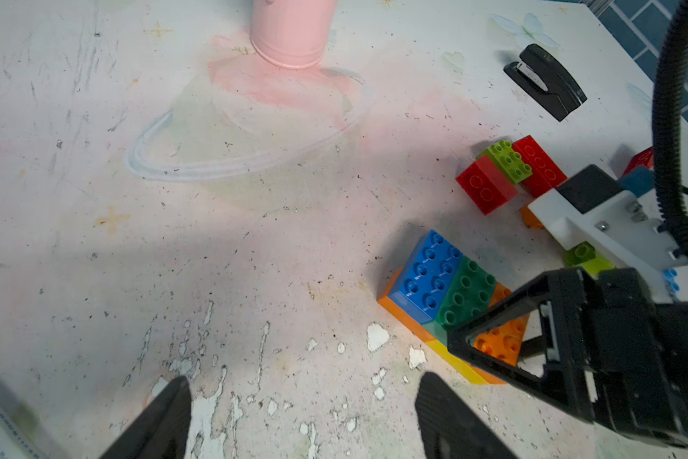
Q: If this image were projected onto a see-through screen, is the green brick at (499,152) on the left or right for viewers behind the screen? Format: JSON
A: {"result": "left"}
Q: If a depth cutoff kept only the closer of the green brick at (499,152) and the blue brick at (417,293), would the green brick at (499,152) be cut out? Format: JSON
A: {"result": "yes"}
